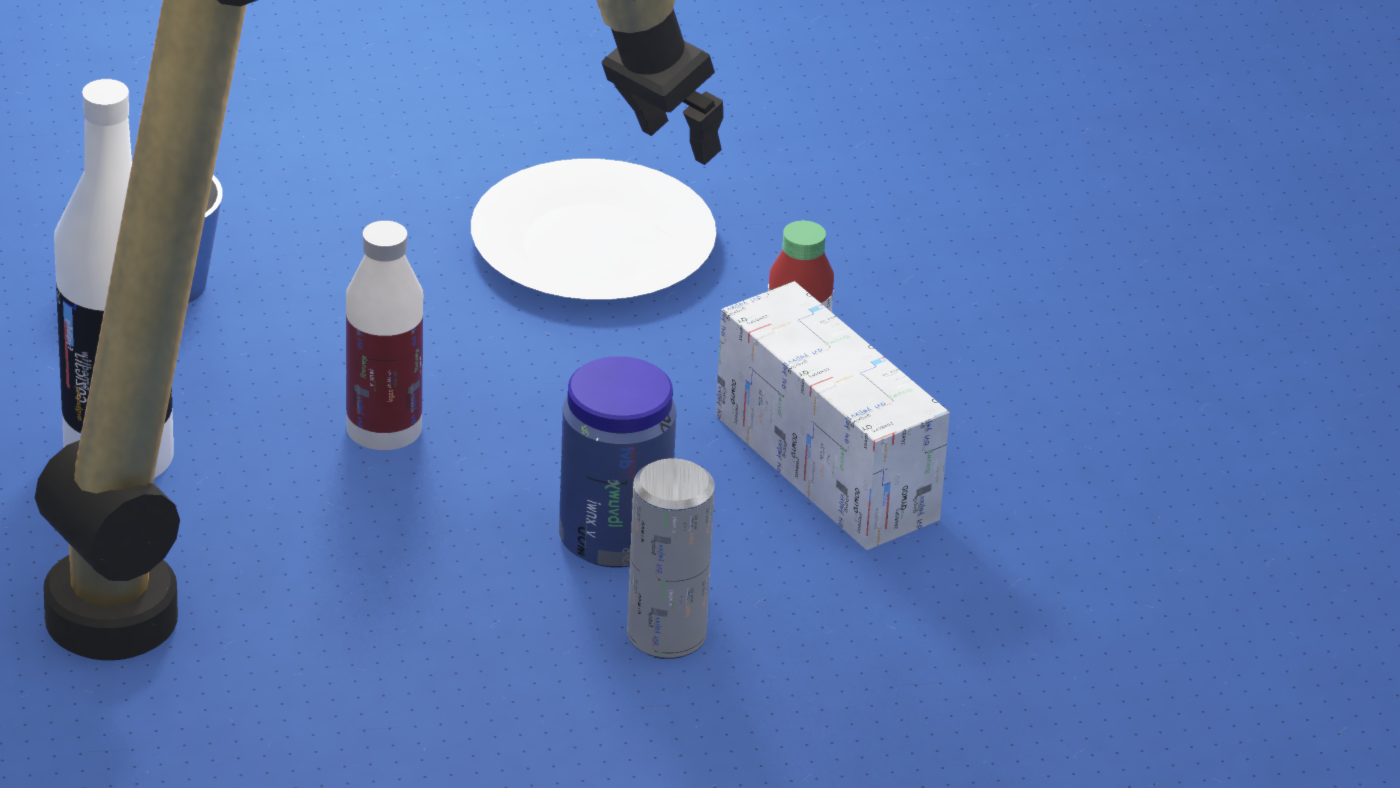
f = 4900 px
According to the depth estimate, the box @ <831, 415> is 334 centimeters from the camera.
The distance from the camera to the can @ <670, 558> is 320 centimeters.
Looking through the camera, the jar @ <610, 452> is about 327 centimeters away.
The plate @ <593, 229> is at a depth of 365 centimeters.
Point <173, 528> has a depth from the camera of 320 centimeters.
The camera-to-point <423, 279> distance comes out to 359 centimeters.
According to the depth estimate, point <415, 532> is 336 centimeters from the camera.
